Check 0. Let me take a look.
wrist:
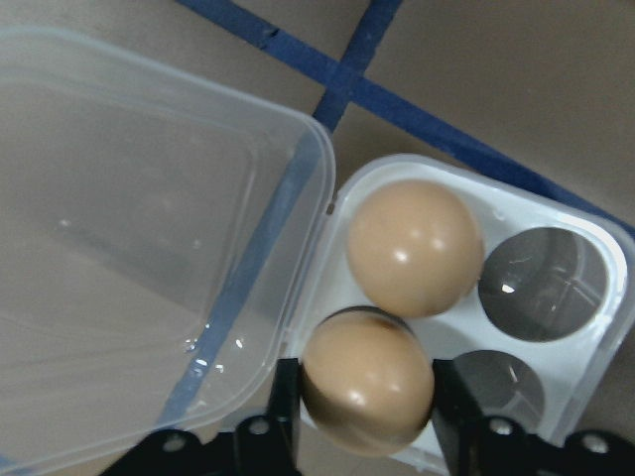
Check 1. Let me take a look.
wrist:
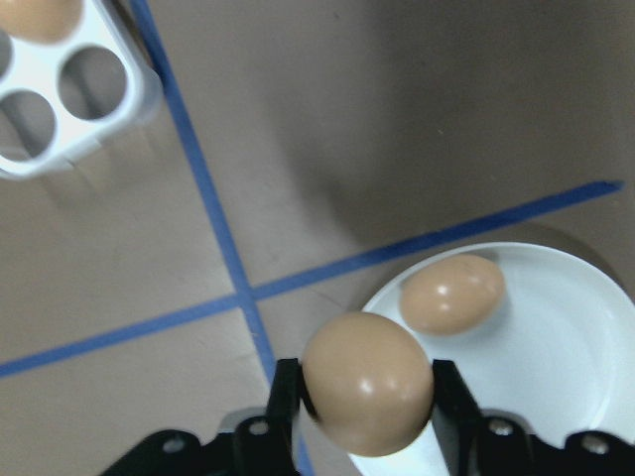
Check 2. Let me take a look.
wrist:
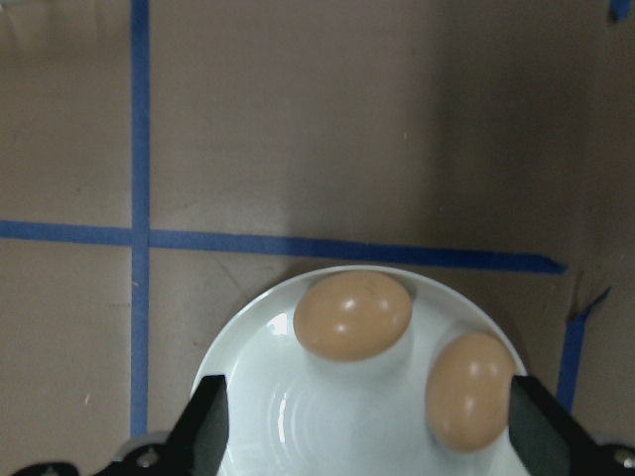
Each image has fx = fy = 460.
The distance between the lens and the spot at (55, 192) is 25cm.
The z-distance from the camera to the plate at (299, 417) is 26cm.
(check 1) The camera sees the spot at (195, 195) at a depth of 28cm.
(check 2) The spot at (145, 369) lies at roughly 26cm from the camera.
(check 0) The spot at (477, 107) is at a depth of 17cm.
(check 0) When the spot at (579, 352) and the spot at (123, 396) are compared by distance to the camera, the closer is the spot at (579, 352).
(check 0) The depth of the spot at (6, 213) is 19cm.
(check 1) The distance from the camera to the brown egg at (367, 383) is 13cm.
